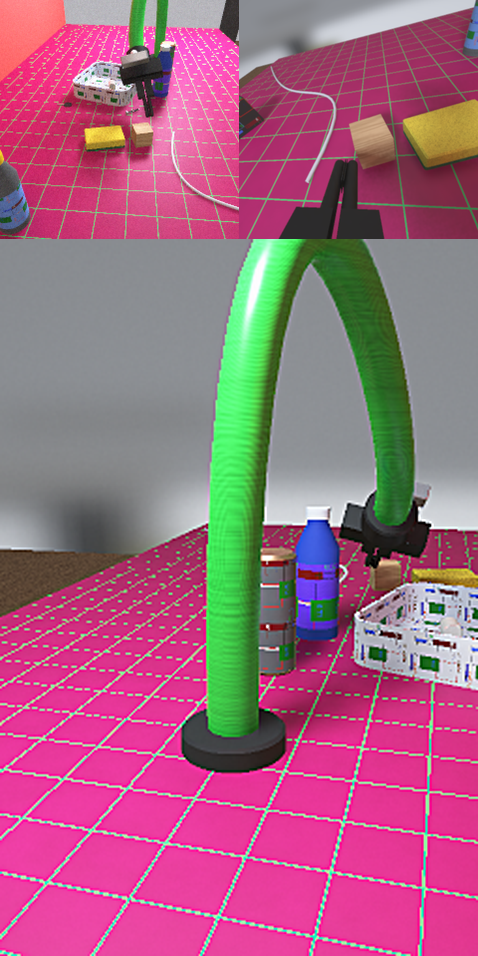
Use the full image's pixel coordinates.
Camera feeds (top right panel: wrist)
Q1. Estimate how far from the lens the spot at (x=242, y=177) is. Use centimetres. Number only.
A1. 20.6

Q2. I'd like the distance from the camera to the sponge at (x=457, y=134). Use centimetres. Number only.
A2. 14.9

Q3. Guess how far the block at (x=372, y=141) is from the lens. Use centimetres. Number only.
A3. 14.8

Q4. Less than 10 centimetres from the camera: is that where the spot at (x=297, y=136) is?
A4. Nope

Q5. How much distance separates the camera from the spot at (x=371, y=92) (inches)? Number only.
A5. 11.5

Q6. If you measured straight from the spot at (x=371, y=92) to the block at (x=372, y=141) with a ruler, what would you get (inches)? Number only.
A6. 6.5

